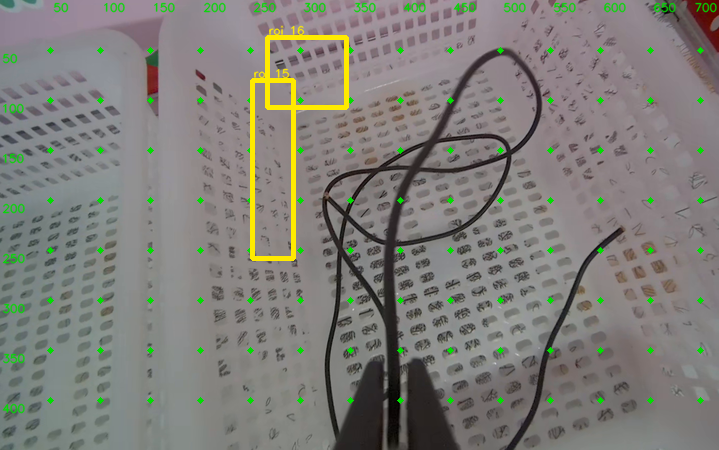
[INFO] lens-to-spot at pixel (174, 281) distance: 160 millimeters
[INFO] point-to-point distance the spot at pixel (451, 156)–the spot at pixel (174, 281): 196 millimeters
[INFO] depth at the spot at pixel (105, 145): 278 millimeters
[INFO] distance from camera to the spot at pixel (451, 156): 259 millimeters
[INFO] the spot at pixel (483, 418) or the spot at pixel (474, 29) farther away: the spot at pixel (474, 29)
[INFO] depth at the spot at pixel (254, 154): 235 millimeters
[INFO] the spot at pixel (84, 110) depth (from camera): 251 millimeters
